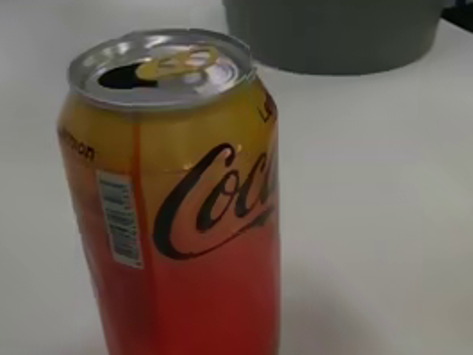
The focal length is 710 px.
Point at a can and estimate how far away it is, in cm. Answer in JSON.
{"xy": [175, 225], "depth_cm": 19.7}
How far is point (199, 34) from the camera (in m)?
0.219
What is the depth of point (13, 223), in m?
0.351
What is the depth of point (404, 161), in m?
0.396
